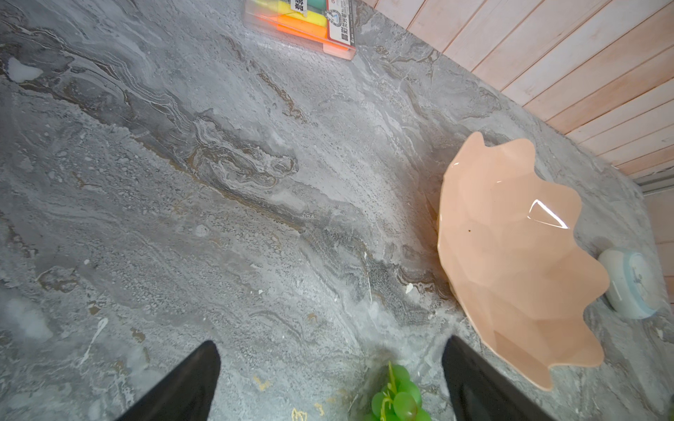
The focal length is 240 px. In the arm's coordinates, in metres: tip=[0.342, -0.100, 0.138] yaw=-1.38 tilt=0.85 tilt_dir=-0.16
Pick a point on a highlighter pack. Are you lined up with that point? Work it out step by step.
Highlighter pack: pixel (314, 24)
Going straight down, the gripper lands at: (280, 321)
Offset right in the image ~ 0.018 m
Offset up in the image ~ 0.312 m
Image right, in the arm's axes = (cos(yaw), sin(yaw)) = (cos(-1.38), sin(-1.38)) = (0.190, -0.982)
Image up, in the arm's axes = (-sin(yaw), cos(yaw)) = (0.982, 0.190)
Move = offset right * image right + offset up * image up = 0.018 * (0.190, -0.982) + 0.312 * (0.982, 0.190) = (0.310, 0.042) m
Target = tip + move = (0.342, -0.100) + (0.310, 0.042) = (0.652, -0.058) m
Distance to move = sqrt(0.310**2 + 0.042**2) = 0.313 m
Lined up (within 0.02 m)? 0.313 >= 0.02, so no
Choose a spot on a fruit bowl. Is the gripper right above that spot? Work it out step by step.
Fruit bowl: pixel (525, 281)
Going straight down, the gripper lands at: (280, 321)
Offset right in the image ~ 0.301 m
Offset up in the image ~ 0.036 m
Image right, in the arm's axes = (cos(yaw), sin(yaw)) = (cos(-1.38), sin(-1.38)) = (0.190, -0.982)
Image up, in the arm's axes = (-sin(yaw), cos(yaw)) = (0.982, 0.190)
Move = offset right * image right + offset up * image up = 0.301 * (0.190, -0.982) + 0.036 * (0.982, 0.190) = (0.093, -0.289) m
Target = tip + move = (0.342, -0.100) + (0.093, -0.289) = (0.435, -0.389) m
Distance to move = sqrt(0.093**2 + (-0.289)**2) = 0.304 m
Lined up (within 0.02 m)? 0.304 >= 0.02, so no
